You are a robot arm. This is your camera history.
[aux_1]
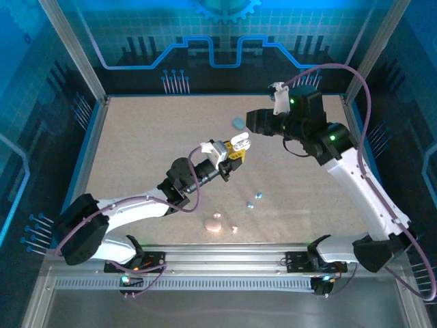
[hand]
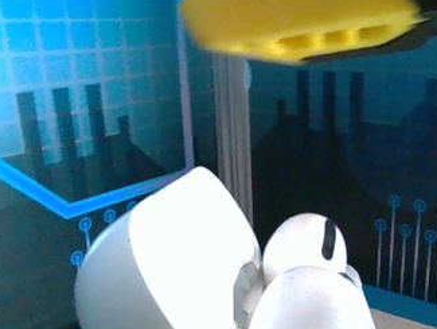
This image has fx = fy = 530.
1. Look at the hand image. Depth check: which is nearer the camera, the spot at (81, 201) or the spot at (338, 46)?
spot at (338, 46)
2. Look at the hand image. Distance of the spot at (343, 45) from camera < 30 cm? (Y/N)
Y.
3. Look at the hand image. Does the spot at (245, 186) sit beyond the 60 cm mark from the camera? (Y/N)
Y.
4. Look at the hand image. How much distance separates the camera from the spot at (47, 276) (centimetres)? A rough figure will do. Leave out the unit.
66
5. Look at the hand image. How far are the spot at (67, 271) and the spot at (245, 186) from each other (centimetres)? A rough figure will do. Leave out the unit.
30
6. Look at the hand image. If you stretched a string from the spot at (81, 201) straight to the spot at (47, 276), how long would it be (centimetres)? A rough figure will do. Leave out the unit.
10
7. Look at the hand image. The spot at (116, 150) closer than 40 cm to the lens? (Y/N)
N.
